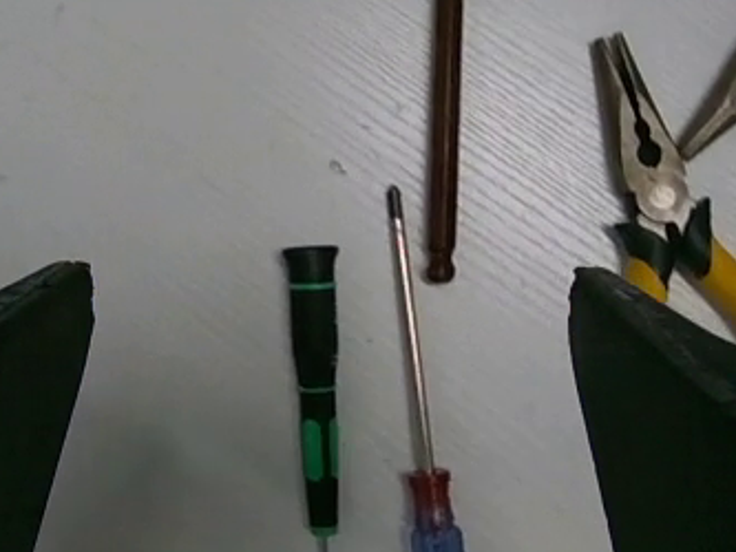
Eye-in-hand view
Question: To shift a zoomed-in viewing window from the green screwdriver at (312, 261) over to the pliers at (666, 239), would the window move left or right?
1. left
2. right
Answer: 2. right

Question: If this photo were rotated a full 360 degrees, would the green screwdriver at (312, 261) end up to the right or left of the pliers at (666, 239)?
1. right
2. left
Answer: 2. left

